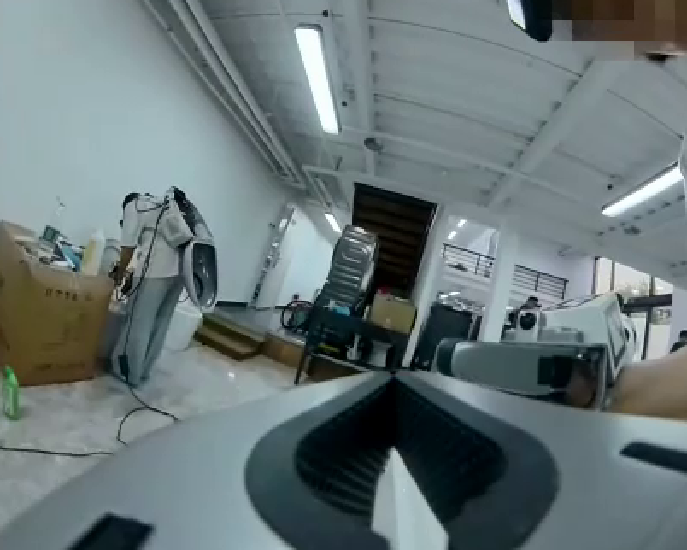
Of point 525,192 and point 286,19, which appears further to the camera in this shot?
point 525,192

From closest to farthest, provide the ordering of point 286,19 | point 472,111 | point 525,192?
1. point 286,19
2. point 472,111
3. point 525,192

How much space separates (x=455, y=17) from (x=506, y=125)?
1.151m

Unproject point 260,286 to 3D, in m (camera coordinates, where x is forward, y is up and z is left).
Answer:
(4.933, -0.221, 1.577)

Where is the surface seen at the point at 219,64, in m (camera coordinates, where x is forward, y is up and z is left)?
(1.884, 1.893, 1.231)

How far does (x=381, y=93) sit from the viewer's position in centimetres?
213.0

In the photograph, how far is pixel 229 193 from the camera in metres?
3.332

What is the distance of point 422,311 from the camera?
344.8 centimetres

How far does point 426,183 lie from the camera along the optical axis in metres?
3.511

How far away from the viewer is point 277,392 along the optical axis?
2414 millimetres

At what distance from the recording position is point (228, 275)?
3.943 m

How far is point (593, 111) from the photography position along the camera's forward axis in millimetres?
1239

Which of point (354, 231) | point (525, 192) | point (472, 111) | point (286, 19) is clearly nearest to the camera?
point (286, 19)

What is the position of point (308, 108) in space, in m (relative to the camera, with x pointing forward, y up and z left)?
(2.707, 1.942, 0.471)

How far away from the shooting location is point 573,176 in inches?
80.34

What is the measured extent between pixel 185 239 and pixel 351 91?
6.762ft

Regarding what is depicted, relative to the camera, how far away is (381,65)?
5.926ft

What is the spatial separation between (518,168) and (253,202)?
3706 mm

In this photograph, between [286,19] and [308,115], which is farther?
[308,115]

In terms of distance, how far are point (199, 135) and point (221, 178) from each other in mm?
663

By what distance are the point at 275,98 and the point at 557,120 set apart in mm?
2984

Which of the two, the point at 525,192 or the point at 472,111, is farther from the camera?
the point at 525,192

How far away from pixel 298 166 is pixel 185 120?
194.4cm
